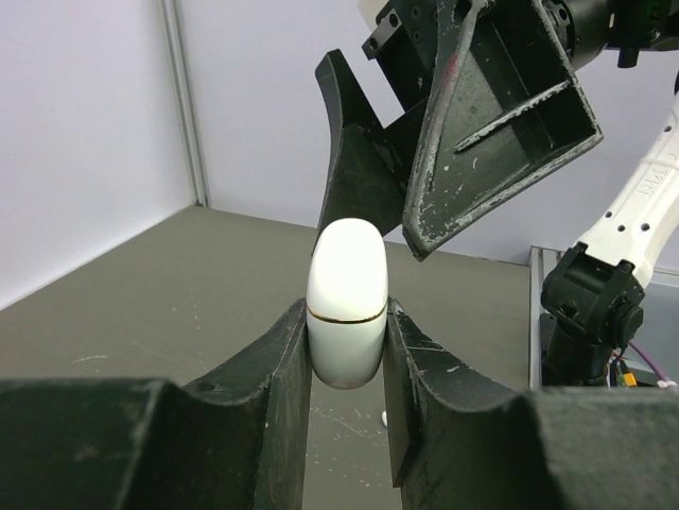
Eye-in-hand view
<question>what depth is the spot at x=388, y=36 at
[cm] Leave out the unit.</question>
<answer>20.8</answer>
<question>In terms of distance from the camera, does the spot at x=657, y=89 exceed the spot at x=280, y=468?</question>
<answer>yes</answer>
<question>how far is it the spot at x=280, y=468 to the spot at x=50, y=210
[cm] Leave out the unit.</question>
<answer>75.6</answer>
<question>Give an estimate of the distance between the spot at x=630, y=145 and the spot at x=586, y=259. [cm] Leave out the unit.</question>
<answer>34.2</answer>
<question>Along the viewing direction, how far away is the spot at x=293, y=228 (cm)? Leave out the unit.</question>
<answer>82.9</answer>
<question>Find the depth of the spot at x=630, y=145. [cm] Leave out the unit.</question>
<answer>63.6</answer>
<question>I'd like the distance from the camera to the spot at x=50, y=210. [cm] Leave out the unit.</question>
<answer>66.2</answer>
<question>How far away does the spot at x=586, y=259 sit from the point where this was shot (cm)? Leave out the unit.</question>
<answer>41.9</answer>
